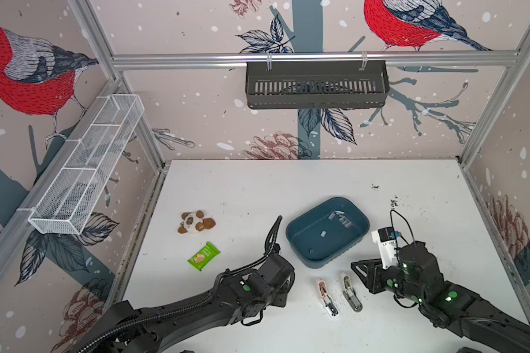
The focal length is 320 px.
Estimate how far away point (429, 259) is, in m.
0.613
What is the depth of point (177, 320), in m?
0.488
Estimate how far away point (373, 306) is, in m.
0.879
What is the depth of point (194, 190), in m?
1.156
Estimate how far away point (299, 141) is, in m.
1.217
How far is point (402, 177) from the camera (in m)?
1.174
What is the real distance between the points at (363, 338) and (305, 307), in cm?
16.9
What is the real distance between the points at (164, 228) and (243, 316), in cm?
55.1
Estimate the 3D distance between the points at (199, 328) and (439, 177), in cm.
98.1
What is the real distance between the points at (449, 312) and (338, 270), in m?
0.400
